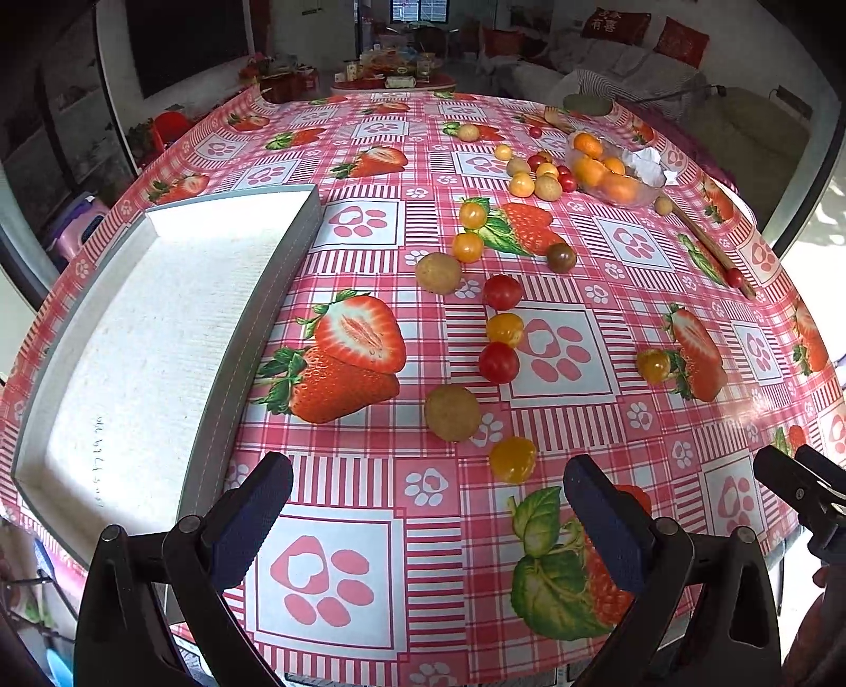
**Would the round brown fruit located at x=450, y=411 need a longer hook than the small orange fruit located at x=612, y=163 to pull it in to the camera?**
no

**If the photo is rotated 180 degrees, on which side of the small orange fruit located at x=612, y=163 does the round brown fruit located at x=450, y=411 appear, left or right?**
right

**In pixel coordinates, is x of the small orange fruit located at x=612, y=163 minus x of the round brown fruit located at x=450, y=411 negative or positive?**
positive

